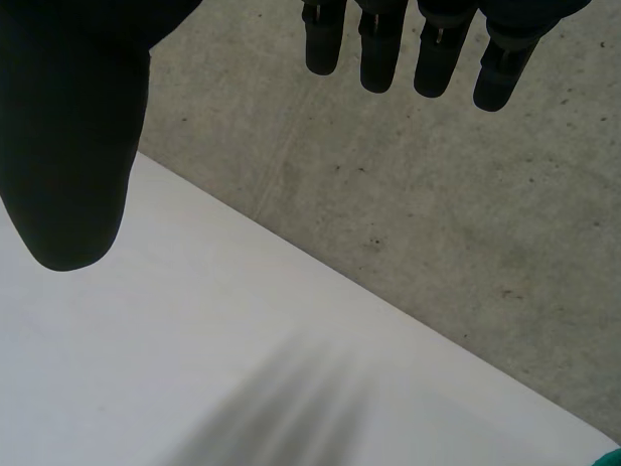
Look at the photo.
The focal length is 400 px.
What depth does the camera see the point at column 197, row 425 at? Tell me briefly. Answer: 10.5 inches or so.
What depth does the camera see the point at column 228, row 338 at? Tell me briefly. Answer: 14.4 inches or so.
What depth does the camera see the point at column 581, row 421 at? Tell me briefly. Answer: 22.1 inches or so.
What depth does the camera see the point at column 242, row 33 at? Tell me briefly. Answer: 26.4 inches or so.
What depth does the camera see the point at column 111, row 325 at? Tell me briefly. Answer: 12.4 inches or so.
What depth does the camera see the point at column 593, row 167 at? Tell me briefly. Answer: 20.5 inches or so.
